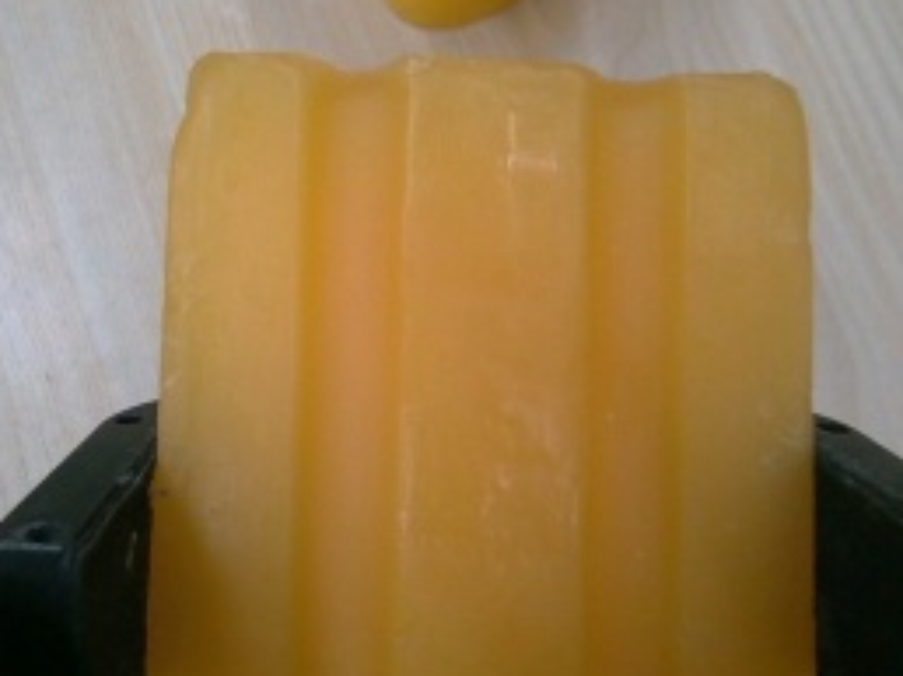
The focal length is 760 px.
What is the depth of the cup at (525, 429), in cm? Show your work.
Physical span ≈ 6.6 cm
Edges: (159, 429), (813, 429)
Span in pixels = 813 - 159 = 654 px
Depth = focal length · physical span / span in pixels = 760 · 6.6 / 654 = 7.7 cm
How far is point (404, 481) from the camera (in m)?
0.073
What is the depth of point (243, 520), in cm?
7.5
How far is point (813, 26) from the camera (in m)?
0.189
